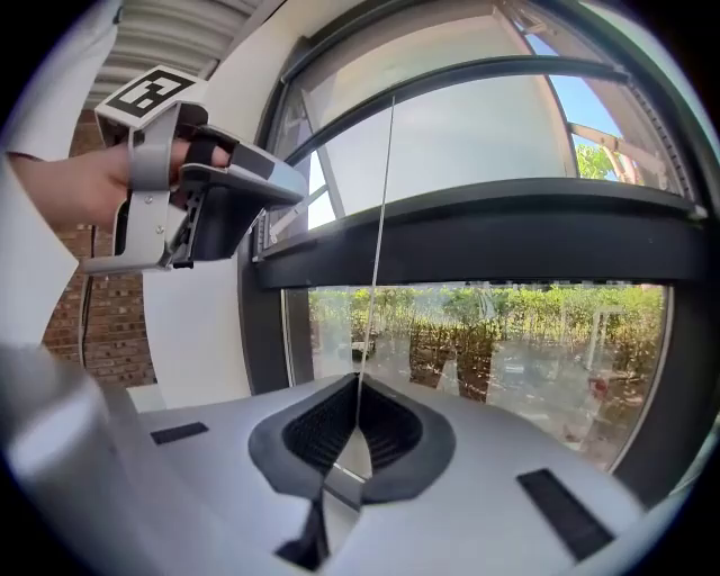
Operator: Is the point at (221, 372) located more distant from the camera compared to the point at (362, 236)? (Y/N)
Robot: Y
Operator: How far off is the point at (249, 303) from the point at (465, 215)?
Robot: 0.501 m
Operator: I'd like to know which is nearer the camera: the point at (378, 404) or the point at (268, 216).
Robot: the point at (378, 404)
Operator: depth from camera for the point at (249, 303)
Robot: 0.416 m
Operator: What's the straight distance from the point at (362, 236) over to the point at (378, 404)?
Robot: 0.193 m
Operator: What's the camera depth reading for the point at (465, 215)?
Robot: 0.147 m
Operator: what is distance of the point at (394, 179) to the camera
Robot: 0.501 m
